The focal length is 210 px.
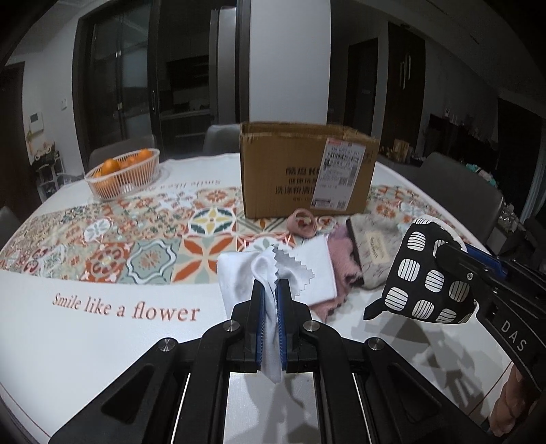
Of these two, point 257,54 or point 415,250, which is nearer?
point 415,250

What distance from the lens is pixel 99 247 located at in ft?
0.98

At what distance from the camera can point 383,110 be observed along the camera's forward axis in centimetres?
205.7

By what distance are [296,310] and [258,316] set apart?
0.02 meters

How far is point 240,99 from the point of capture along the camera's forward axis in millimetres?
1275

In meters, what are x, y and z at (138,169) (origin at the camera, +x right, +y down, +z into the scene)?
(-0.351, -0.166, 0.461)

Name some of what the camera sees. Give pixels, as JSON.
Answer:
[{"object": "table", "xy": [102, 341]}]

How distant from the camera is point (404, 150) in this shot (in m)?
2.03

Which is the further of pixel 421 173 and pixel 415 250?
pixel 421 173

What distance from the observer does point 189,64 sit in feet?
8.12

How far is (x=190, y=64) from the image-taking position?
8.137 ft

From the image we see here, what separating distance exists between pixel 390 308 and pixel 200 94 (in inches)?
150.75

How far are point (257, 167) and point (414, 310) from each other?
0.28 m

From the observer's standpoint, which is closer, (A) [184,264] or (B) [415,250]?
(B) [415,250]

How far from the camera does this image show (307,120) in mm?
1404

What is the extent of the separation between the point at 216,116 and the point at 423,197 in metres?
1.60

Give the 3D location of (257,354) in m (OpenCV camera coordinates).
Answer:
(-0.005, 0.046, 0.069)

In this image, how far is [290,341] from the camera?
2.83 inches
